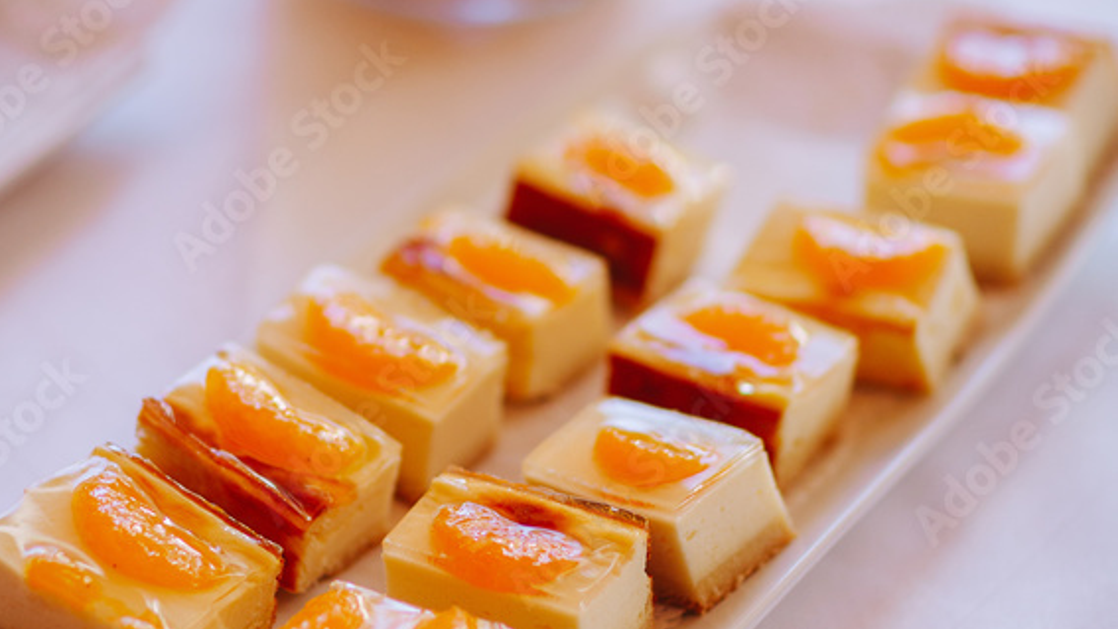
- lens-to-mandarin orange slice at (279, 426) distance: 19.9 in.
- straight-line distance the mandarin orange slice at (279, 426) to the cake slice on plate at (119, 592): 1.6 in.
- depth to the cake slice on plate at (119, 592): 18.8 in.
